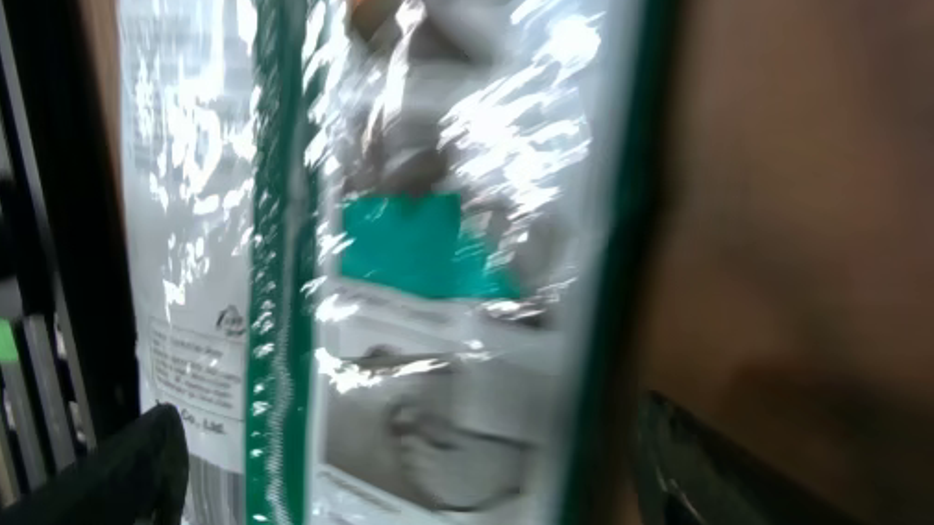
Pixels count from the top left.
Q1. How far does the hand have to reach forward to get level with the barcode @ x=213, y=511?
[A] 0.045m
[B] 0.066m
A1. [B] 0.066m

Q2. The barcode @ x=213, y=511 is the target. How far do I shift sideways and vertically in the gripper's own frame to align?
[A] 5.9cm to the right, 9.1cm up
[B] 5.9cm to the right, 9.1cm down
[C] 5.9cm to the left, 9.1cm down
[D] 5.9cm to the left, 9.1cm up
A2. [C] 5.9cm to the left, 9.1cm down

